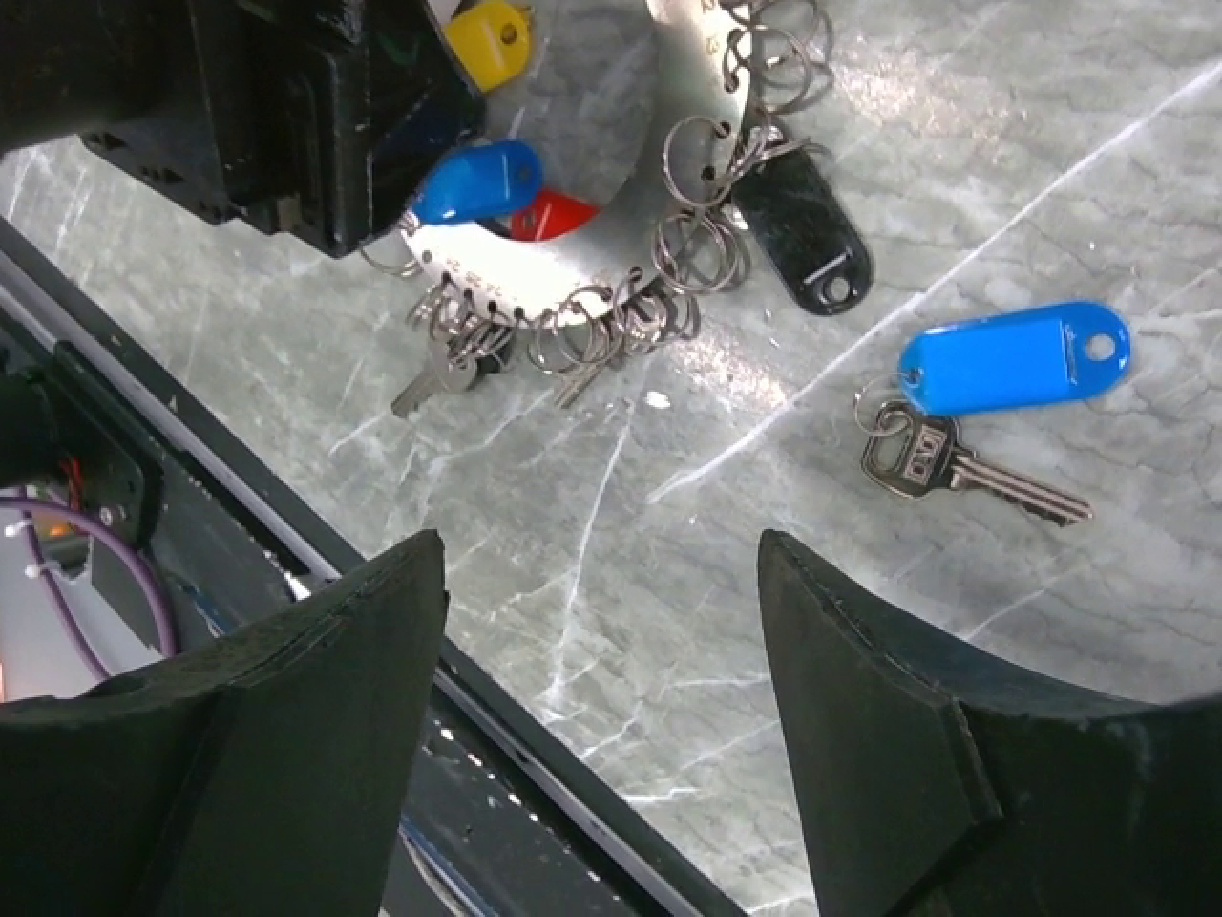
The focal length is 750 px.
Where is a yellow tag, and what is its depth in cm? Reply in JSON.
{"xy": [489, 37], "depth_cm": 22.6}
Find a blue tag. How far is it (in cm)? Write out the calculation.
Position in the image: (1051, 354)
Edge pixels: (1008, 313), (1022, 406)
Size in the image = √((1022 - 1008)² + (406 - 313)²) = 94 px
Physical size ≈ 2.2 cm
Distance = focal length · physical size / size in the image = 750 · 2.2 / 94 = 17.6 cm
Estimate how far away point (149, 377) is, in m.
0.386
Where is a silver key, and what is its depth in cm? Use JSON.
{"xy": [923, 459], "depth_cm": 18.9}
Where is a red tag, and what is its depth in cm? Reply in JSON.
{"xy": [554, 214], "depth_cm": 23.4}
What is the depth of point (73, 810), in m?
0.054
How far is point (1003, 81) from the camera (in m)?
0.168
